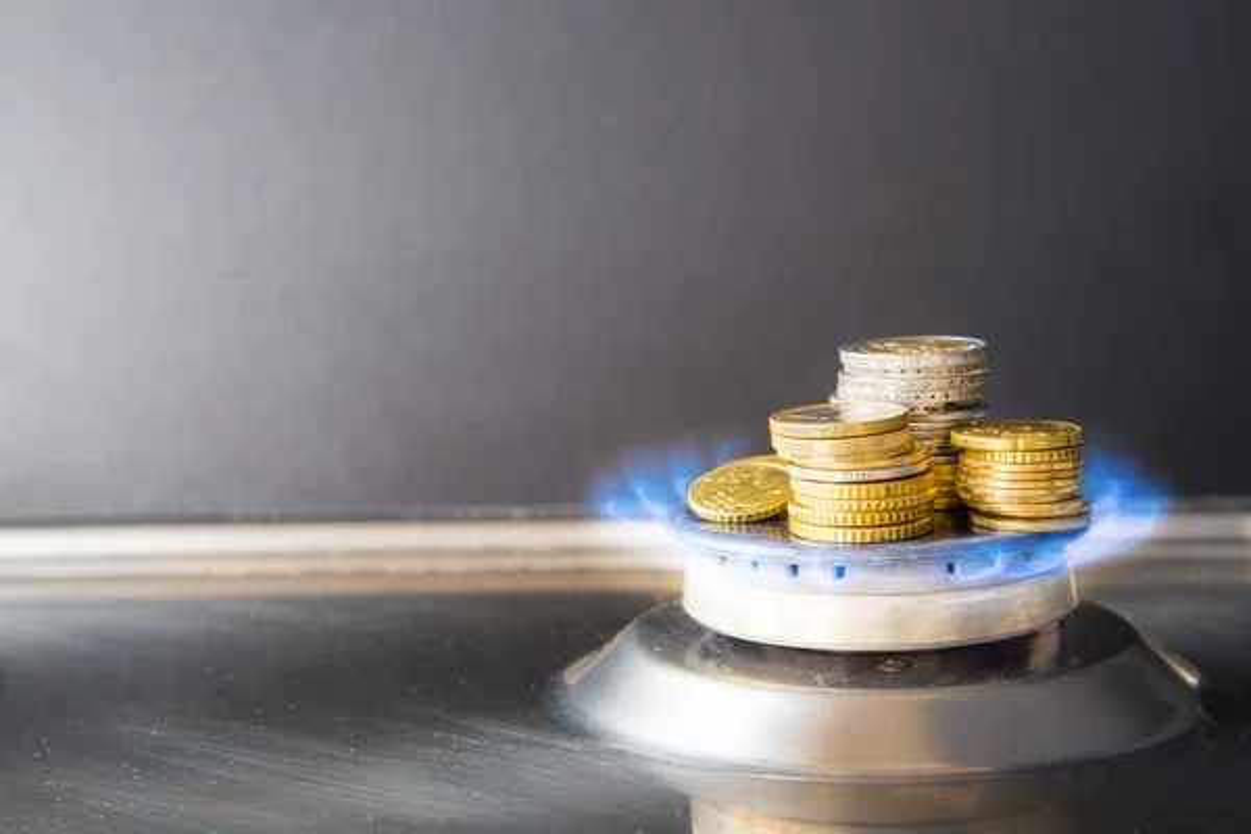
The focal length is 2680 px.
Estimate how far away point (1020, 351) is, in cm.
59.5
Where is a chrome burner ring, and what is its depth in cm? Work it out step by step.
Pixel: (874, 584)
Edge pixels: (687, 580), (1074, 589)
Size in the image = √((1074 − 687)² + (589 − 580)²) = 387 px
Physical size ≈ 6.3 cm
Depth = focal length × physical size / size in the image = 2680 × 6.3 / 387 = 43.6 cm
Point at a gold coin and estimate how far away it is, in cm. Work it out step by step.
Pixel: (857, 518)
Edge pixels: (787, 513), (933, 511)
Size in the image = √((933 − 787)² + (513 − 511)²) = 146 px
Physical size ≈ 2.4 cm
Depth = focal length × physical size / size in the image = 2680 × 2.4 / 146 = 44.1 cm
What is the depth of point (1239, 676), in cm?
46.1
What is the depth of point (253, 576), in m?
0.561
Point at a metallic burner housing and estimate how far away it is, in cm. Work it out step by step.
Pixel: (882, 699)
Edge pixels: (557, 699), (1195, 699)
Size in the image = 1195 − 557 = 638 px
Physical size ≈ 10.2 cm
Depth = focal length × physical size / size in the image = 2680 × 10.2 / 638 = 42.8 cm
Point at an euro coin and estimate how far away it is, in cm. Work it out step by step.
Pixel: (922, 407)
Edge pixels: (830, 401), (983, 407)
Size in the image = √((983 − 830)² + (407 − 401)²) = 153 px
Physical size ≈ 2.6 cm
Depth = focal length × physical size / size in the image = 2680 × 2.6 / 153 = 45.5 cm
